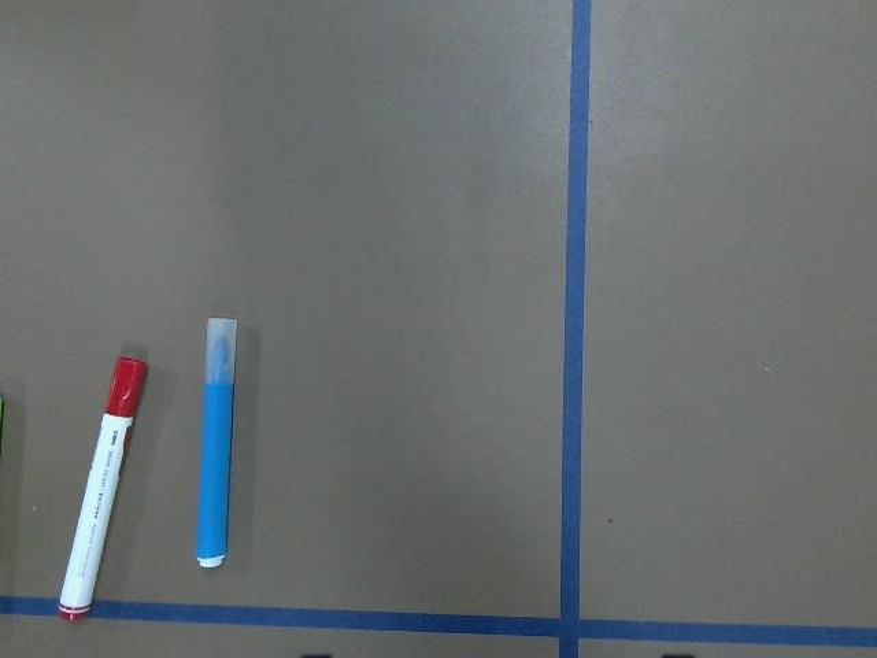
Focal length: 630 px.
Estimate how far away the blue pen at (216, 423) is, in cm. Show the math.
Actual size ≈ 13.3 cm
Endpoints: (210, 567), (222, 318)
Apparent size = √((222 - 210)² + (567 - 318)²) = 249 px
Depth = focal length × actual size / apparent size = 630 × 13.3 / 249 = 33.7 cm
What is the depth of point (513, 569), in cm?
33.7
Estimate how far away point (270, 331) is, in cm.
35.1
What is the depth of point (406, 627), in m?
0.340
